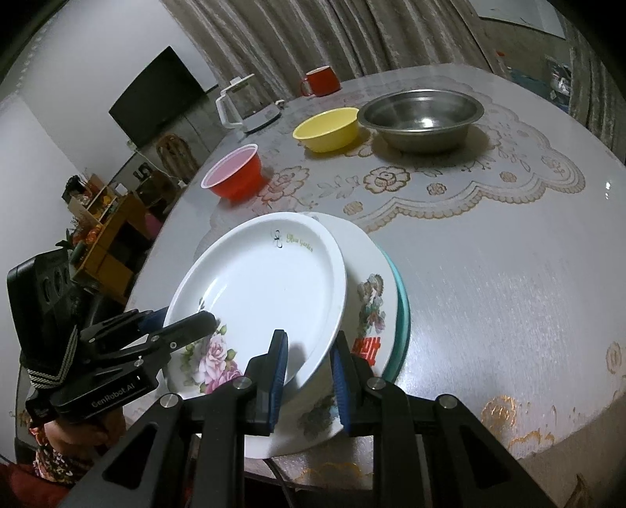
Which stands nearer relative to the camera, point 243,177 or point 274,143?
point 243,177

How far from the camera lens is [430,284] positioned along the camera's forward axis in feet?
0.549

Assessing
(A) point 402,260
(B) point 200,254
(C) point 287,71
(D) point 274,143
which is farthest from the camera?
(C) point 287,71

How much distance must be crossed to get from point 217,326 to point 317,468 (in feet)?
0.426

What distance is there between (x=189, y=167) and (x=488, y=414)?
2.573 metres

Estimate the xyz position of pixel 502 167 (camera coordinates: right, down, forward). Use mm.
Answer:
(226, -124, 191)

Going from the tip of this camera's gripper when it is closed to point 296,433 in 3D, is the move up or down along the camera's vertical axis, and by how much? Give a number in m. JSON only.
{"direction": "down", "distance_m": 0.052}

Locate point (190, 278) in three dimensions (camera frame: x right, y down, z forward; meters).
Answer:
(-0.101, 0.005, 0.192)

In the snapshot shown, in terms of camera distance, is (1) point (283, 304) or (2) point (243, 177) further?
(2) point (243, 177)

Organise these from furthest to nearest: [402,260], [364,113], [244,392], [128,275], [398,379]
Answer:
[128,275] → [364,113] → [402,260] → [398,379] → [244,392]

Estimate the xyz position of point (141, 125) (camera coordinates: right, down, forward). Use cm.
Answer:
(-162.7, -145.1, 159.9)

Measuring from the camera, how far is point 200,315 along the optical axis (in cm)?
16.4

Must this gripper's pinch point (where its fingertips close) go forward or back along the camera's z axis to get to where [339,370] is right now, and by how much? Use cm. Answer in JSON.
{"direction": "back", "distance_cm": 4.0}

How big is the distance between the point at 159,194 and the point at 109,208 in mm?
845

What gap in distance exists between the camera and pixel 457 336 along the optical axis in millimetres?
138

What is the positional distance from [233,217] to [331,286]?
0.891 feet

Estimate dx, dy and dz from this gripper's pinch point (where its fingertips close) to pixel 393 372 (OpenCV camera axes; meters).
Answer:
(0.051, 0.025, 0.004)

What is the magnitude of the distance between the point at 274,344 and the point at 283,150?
423mm

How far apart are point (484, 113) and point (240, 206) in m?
0.454

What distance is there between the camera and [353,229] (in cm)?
17.5

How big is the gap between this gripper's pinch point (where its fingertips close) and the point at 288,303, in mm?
34

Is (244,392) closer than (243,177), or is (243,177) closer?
(244,392)

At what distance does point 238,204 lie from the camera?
36.7 cm

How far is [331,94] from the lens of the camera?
0.576 meters

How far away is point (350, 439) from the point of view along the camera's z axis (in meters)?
0.131

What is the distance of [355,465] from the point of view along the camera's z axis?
4.66 inches

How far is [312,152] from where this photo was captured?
369mm
